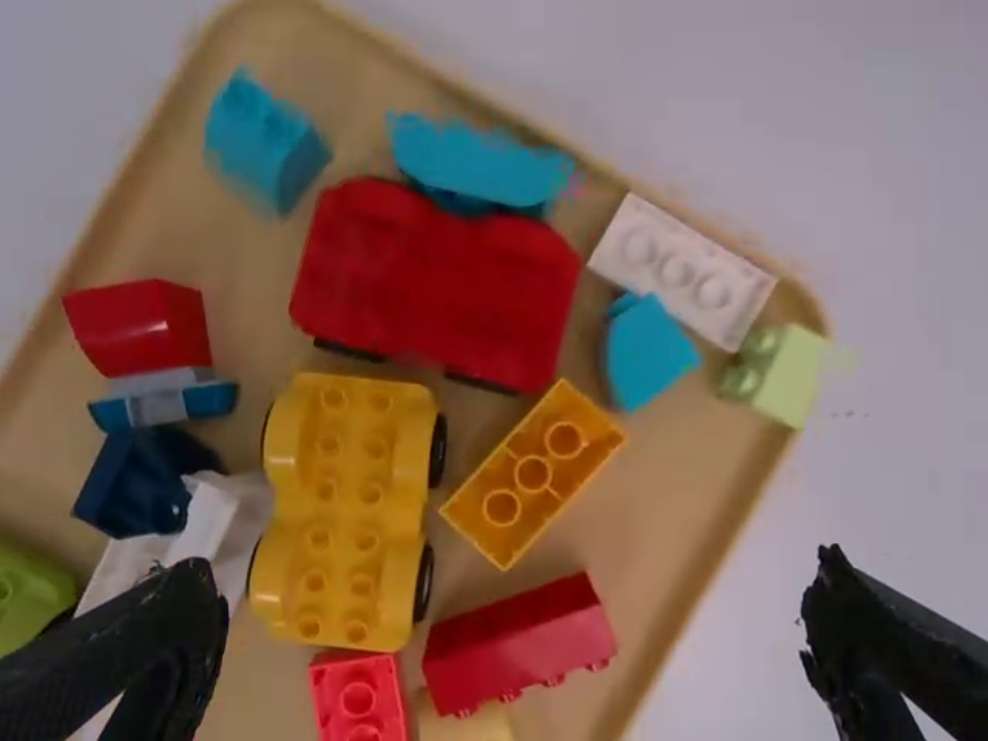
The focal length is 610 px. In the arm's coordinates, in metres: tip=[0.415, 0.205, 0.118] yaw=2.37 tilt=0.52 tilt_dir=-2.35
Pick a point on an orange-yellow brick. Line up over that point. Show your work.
Orange-yellow brick: at (533, 474)
Going straight down, the gripper lands at: (508, 496)
Gap right in the picture ≈ 0.009 m
Gap up in the picture ≈ 0.007 m
Picture right, in the arm's axes = (cos(yaw), sin(yaw)) = (cos(2.37), sin(2.37)) = (-0.717, 0.697)
Picture up, in the arm's axes = (-sin(yaw), cos(yaw)) = (-0.697, -0.717)
Move = gap right * picture right + gap up * picture up = 0.009 * (-0.717, 0.697) + 0.007 * (-0.697, -0.717) = (-0.011, 0.001) m
Goal = tip + move = (0.415, 0.205) + (-0.011, 0.001) = (0.404, 0.206) m
Distance to move = sqrt((-0.011)^2 + 0.001^2) = 0.011 m
Already lined up (within 0.02 m)? 0.011 < 0.02, so yes
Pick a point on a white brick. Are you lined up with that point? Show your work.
White brick: at (681, 272)
Going straight down, the gripper lands at: (508, 496)
Gap right in the picture ≈ 0.065 m
Gap up in the picture ≈ 0.082 m
Picture right, in the arm's axes = (cos(yaw), sin(yaw)) = (cos(2.37), sin(2.37)) = (-0.717, 0.697)
Picture up, in the arm's axes = (-sin(yaw), cos(yaw)) = (-0.697, -0.717)
Move = gap right * picture right + gap up * picture up = 0.065 * (-0.717, 0.697) + 0.082 * (-0.697, -0.717) = (-0.104, -0.013) m
Goal = tip + move = (0.415, 0.205) + (-0.104, -0.013) = (0.311, 0.192) m
Distance to move = sqrt((-0.104)^2 + (-0.013)^2) = 0.105 m
Lined up (within 0.02 m)? 0.105 >= 0.02, so no
